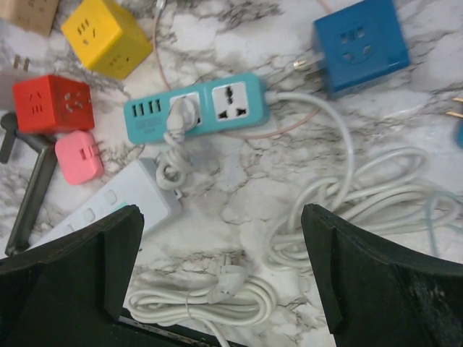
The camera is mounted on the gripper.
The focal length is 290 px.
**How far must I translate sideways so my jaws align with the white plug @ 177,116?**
It's 0.046 m left.

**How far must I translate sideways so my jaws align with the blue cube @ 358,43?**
It's 0.103 m right.

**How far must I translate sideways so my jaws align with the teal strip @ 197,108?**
It's 0.030 m left.

